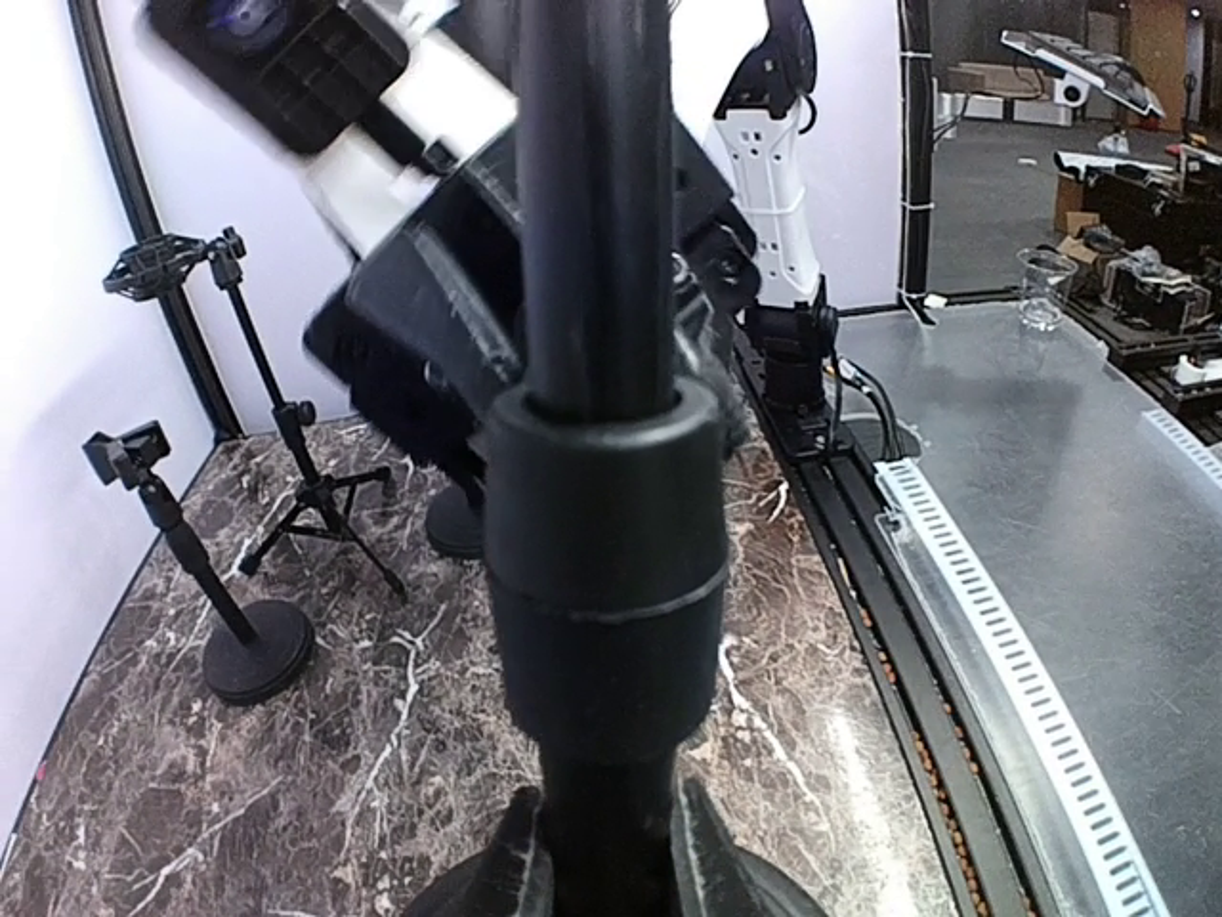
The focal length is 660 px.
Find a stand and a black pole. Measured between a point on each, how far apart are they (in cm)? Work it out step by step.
Stand: pixel (155, 266), depth ≈ 42.8 cm
Black pole: pixel (596, 180), depth ≈ 4.5 cm
Offset across the image ≈ 37.7 cm
Depth offset = 42.8 - 4.5 = 38.3 cm
Distance = √(offset across the image² + depth offset²) = √(37.7² + 38.3²) = 53.7 cm
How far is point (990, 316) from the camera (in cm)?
80.0
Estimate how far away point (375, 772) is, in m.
0.401
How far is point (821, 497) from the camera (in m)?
0.561
